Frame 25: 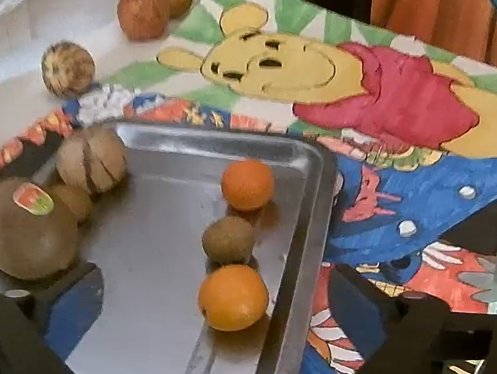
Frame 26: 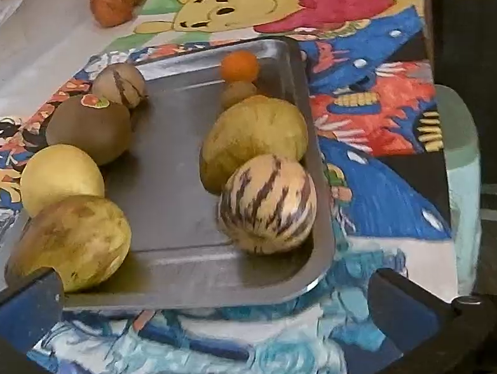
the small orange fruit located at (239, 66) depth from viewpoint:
39.1 cm
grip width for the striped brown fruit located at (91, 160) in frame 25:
4.9 cm
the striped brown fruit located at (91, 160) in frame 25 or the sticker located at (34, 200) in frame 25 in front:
the sticker
